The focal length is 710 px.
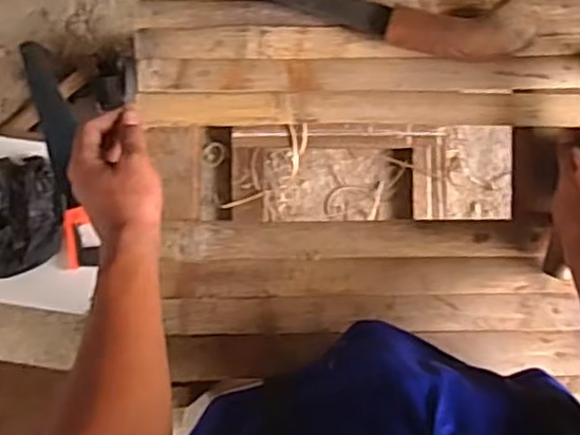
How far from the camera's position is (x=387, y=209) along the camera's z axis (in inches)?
54.18

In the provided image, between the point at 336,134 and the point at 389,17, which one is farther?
the point at 336,134

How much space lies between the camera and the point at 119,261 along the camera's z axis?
20.55 inches

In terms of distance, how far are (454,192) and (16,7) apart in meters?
0.943

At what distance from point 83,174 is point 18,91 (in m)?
0.966

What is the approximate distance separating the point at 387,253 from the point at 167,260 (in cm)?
19.6

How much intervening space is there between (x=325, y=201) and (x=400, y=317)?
0.779 m

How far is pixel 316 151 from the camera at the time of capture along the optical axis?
1.392 meters

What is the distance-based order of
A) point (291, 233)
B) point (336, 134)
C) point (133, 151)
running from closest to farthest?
point (133, 151) → point (291, 233) → point (336, 134)

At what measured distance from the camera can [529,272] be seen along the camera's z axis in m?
0.621

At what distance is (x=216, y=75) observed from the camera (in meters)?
0.649

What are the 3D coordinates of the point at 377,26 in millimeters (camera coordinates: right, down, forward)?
(79, -171, 631)

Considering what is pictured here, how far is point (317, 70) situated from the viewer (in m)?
0.648

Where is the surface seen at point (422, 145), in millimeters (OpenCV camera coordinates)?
(251, -138, 1340)

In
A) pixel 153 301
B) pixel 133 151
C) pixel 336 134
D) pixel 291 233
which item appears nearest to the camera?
pixel 153 301

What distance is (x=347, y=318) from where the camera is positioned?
2.051 feet

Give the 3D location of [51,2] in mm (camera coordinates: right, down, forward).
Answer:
(-474, -427, 1411)

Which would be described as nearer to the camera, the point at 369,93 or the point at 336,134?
the point at 369,93

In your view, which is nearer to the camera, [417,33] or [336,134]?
[417,33]

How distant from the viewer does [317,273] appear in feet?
2.075

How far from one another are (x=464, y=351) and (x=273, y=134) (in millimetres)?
814

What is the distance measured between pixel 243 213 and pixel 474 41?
2.640 feet

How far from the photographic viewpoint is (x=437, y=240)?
0.629m
